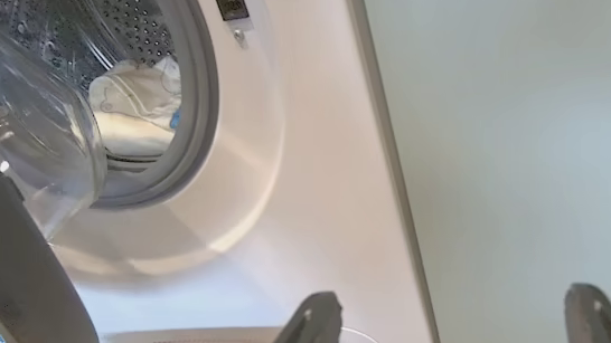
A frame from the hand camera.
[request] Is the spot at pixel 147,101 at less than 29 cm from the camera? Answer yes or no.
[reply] no
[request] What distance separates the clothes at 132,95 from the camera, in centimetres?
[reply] 70.0 cm
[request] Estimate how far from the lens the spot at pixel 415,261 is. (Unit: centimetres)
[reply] 53.8 cm
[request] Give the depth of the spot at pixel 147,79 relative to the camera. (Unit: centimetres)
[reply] 72.2 cm
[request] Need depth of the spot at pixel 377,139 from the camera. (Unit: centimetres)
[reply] 47.5 cm
